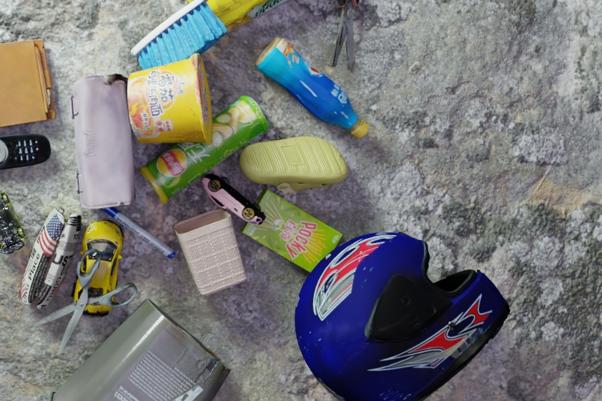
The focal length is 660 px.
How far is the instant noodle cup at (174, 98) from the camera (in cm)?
98.9
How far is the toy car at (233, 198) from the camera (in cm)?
107.1
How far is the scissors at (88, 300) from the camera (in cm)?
103.0
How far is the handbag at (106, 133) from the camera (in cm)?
100.4
